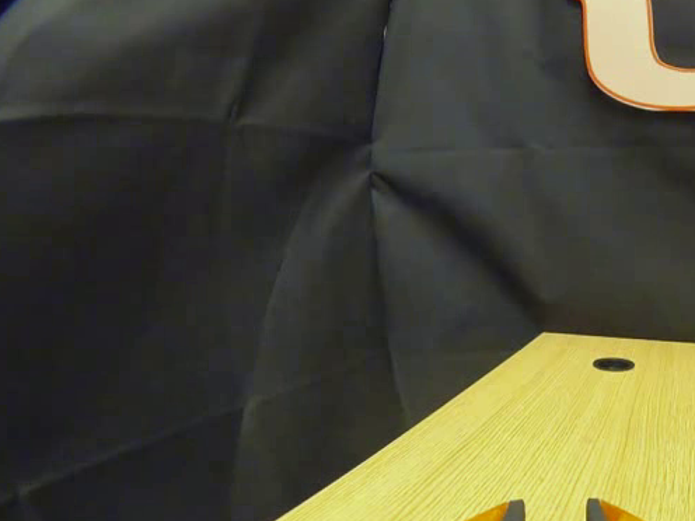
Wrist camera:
The range from the camera to the spot at pixel (655, 509) is 18.7 cm.
The estimated depth of the spot at pixel (570, 503) from the camera is 21.9 cm.
The spot at pixel (303, 42) has a depth from the camera of 61.3 cm.
Seen from the camera, the spot at pixel (643, 3) lies at a depth of 47.9 cm.
Measured from the camera, the spot at pixel (300, 55) is 61.4 cm away.
